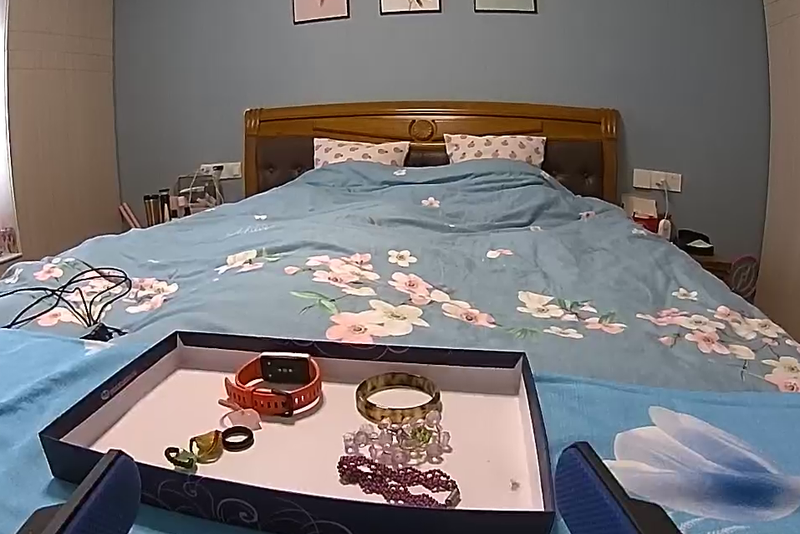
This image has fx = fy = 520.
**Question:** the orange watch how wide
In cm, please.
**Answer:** About 7.0 cm, judging by the image.

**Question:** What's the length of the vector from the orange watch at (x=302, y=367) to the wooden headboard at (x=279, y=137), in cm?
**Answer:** The distance is about 222.6 cm.

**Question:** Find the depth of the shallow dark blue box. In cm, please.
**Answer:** Roughly 22.0 cm from the viewpoint.

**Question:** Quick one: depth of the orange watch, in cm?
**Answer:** It's roughly 39.9 cm from the lens.

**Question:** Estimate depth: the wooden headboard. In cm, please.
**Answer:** The wooden headboard sits about 241.7 cm away.

